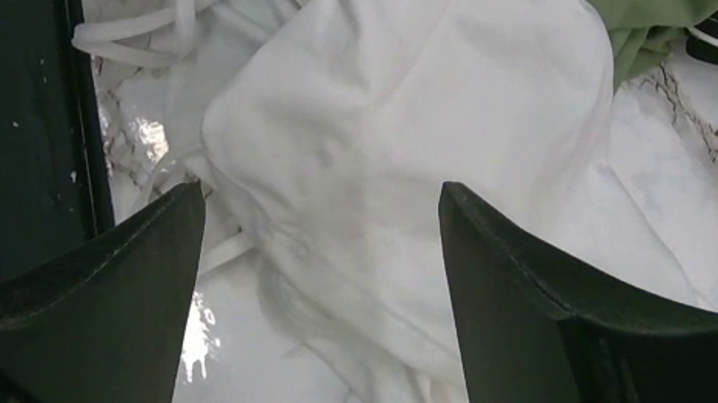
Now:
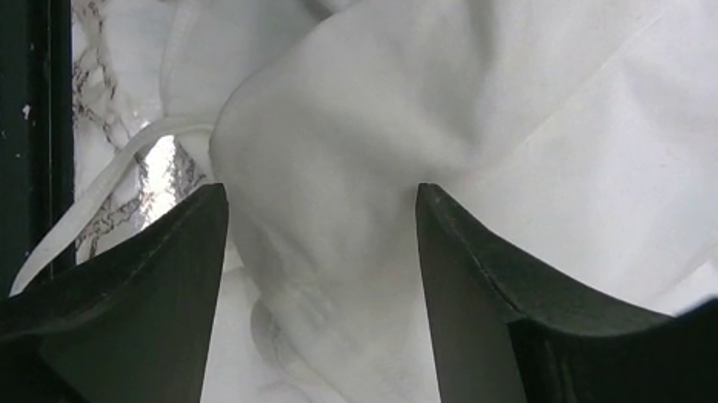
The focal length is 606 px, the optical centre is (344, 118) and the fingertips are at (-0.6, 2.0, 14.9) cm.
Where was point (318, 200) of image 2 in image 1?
[277, 152]
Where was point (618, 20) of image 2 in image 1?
out of view
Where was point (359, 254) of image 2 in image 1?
[314, 185]
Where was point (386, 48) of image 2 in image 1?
[300, 47]
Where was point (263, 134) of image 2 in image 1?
[232, 122]
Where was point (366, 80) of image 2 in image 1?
[292, 69]
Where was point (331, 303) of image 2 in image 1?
[308, 235]
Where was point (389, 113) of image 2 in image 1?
[310, 84]
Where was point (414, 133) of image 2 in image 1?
[328, 92]
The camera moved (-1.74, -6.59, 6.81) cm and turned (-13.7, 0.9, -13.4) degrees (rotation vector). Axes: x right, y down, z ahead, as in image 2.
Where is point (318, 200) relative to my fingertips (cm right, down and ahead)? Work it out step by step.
In image 1: (277, 152)
Lens distortion: small
With the camera's turn undone = (277, 152) rotated by (13.7, -0.9, 13.4) degrees = (277, -11)
Shift in y = -11 - 200 = -211 px
Pixels from centre = -11 - 118 = -129 px
Depth = (focal length · move down - pixels from centre · move ahead) / shift = (606 · (-6.59) - (-129) · 6.81) / (-211) = (-3993.54 - (-878.49)) / (-211) = -3115.05 / (-211) = 14.8 cm
Right of the camera = (x - centre x) · depth / focal length = (318 - 344) · 14.8 / 606 = -0.6 cm
Down from the camera = (y - centre y) · depth / focal length = (200 - 118) · 14.8 / 606 = 2.0 cm
Offset = (right, down, depth) - fingertips = (-0.6, 2.0, 14.8) - (-0.6, 2.0, 14.9) = (0.0, 0.0, -0.1) cm
Between the fingers? yes
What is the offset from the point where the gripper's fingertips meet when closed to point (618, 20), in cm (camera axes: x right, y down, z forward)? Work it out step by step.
In image 1: out of view, so can't triangulate
Depth by eye ≈ 14.2 cm
Right of the camera = (x - centre x) · depth / focal length = (618 - 344) · 14.2 / 606 = 6.4 cm
Down from the camera = (y - centre y) · depth / focal length = (20 - 118) · 14.2 / 606 = -2.3 cm
Offset = (right, down, depth) - fingertips = (6.4, -2.3, 14.2) - (-0.6, 2.0, 14.9) = (7.0, -4.3, -0.7) cm
Between the fingers? no
